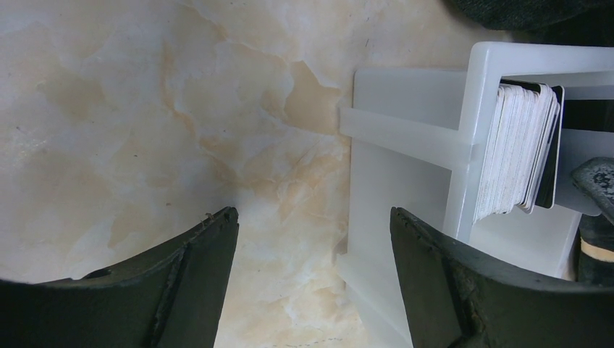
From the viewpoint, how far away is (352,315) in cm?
22.5

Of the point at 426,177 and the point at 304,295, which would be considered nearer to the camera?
the point at 426,177

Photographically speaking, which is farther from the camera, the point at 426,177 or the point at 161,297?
the point at 426,177

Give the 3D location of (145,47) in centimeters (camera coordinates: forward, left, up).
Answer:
(11.4, 6.2, 4.7)

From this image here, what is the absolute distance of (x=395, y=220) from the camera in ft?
0.45

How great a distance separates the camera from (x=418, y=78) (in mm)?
126

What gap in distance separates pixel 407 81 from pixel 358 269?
108 millimetres

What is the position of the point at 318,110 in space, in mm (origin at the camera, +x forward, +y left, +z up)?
(161, -3, 32)

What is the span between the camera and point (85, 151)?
114mm

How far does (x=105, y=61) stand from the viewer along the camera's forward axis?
0.358 ft

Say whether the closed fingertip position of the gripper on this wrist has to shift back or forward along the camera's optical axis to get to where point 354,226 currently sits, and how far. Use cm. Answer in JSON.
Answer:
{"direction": "forward", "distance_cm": 3.8}

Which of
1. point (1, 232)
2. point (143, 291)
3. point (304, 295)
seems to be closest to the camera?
point (143, 291)

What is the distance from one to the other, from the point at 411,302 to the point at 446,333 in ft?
0.10

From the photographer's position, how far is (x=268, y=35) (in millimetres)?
137

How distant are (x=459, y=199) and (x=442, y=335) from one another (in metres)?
0.05

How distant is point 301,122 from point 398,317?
0.349ft

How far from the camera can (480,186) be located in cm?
11.8

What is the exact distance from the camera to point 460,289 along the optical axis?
0.08 metres

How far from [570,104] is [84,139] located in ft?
0.68

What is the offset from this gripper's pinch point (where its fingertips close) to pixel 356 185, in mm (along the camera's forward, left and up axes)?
(30, -25, 13)

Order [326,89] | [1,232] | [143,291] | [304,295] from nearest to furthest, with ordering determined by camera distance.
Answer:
1. [143,291]
2. [1,232]
3. [326,89]
4. [304,295]

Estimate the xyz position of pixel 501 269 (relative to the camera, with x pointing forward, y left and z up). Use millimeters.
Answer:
(78, -48, -24)

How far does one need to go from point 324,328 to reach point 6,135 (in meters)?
0.20

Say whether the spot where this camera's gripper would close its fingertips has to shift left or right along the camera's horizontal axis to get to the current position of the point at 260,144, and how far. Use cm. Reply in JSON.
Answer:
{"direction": "left", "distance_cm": 2.5}

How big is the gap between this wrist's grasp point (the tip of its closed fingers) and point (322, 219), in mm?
36

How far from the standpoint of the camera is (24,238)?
0.368ft
